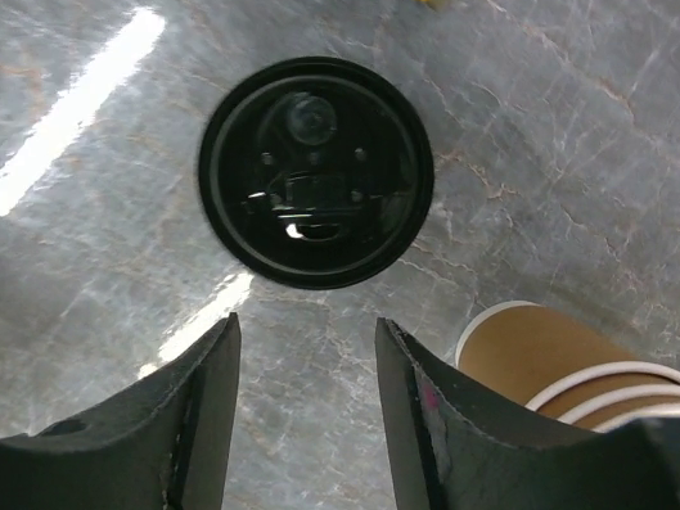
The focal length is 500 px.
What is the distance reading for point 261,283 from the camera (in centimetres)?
25.8

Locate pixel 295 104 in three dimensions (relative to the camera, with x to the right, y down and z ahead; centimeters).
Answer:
(-1.7, -5.7, 19.1)

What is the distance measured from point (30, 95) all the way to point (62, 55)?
24 millimetres

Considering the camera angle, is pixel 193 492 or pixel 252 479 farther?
pixel 252 479

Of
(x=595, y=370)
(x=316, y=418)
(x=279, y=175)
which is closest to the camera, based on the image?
(x=595, y=370)

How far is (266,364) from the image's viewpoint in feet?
0.89

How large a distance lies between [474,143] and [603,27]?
0.248 feet

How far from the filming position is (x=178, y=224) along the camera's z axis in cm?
24.4

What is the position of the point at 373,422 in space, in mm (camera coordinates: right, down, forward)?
(19, 96, 289)

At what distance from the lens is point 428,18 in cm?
22.6

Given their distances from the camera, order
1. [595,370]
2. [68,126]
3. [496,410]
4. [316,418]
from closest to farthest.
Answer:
[496,410] < [595,370] < [68,126] < [316,418]

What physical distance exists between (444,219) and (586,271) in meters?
0.08

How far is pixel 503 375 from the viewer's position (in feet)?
0.70

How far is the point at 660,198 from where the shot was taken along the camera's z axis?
263mm

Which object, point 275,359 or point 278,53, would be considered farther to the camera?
point 275,359

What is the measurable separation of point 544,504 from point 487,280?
226mm

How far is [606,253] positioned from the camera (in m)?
0.27

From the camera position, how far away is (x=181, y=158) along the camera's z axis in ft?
0.77

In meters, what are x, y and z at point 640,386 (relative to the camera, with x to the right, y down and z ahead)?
(0.100, 0.044, 0.171)

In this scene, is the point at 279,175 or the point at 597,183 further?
the point at 597,183

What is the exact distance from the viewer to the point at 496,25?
0.23m

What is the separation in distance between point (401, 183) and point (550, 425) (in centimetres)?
13.7

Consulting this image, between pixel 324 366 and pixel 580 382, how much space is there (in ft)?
0.44
